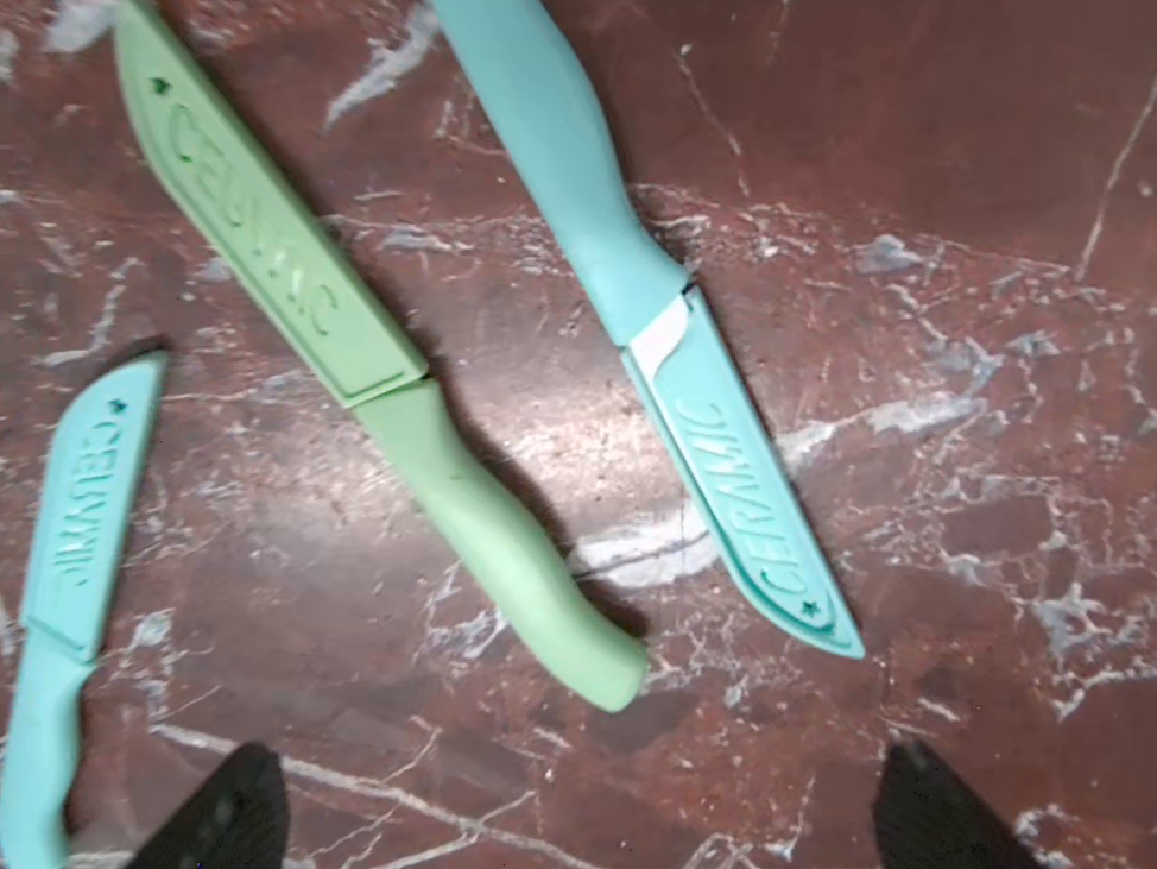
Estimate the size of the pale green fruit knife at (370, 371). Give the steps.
Physical span ≈ 16.7 cm
Edge pixels: (115, 41), (626, 703)
Apparent span = √((626 - 115)² + (703 - 41)²) = 836 px
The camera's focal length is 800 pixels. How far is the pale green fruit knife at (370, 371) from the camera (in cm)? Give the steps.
Distance from the camera = focal length · physical span / apparent span = 800 · 16.7 / 836 = 16.0 cm
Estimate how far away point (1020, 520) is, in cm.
16.7
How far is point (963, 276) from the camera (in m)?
0.152
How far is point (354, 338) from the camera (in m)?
0.168
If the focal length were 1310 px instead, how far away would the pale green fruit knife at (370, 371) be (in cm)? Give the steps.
Distance from the camera = focal length · physical span / apparent span = 1310 · 16.7 / 836 = 26.2 cm
